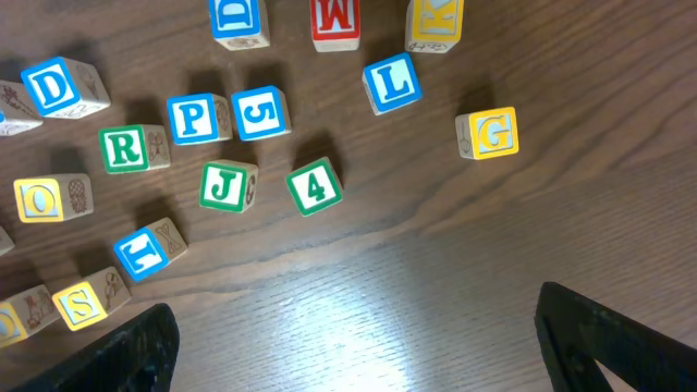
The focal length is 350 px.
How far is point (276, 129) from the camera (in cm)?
22.7
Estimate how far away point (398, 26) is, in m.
0.246
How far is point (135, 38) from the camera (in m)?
0.248
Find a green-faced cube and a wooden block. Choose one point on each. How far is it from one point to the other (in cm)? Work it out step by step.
Green-faced cube: at (134, 143), depth ≈ 23.0 cm
Wooden block: at (487, 129), depth ≈ 22.6 cm
Offset in the image plane ≈ 22.9 cm
Depth offset = 23.0 - 22.6 = 0.4 cm
Straight-line distance = √(offset in the image plane² + depth offset²) = √(22.9² + 0.4²) = 22.9 cm
